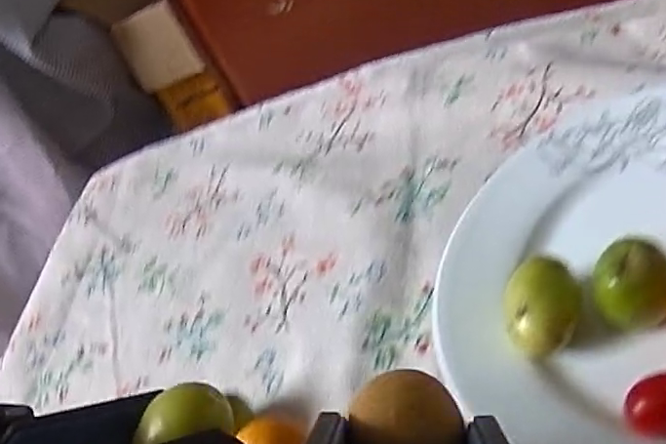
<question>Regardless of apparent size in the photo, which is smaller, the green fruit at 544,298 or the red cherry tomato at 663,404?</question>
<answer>The red cherry tomato.</answer>
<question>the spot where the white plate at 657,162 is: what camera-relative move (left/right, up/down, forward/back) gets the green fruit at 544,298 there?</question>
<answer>Right 6.1cm, then up 5.5cm, then forward 5.4cm.</answer>
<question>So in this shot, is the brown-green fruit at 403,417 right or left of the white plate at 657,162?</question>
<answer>Left.</answer>
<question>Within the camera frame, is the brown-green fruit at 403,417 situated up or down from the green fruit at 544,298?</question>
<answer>Down.</answer>
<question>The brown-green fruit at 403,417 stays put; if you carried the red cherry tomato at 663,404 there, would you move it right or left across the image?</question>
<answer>Left.</answer>
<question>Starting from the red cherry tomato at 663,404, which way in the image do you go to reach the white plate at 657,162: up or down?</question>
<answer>Up.</answer>
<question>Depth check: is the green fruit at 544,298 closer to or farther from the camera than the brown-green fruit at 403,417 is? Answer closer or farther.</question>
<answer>Farther.</answer>
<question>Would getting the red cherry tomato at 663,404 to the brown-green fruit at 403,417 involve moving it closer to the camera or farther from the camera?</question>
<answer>Closer.</answer>
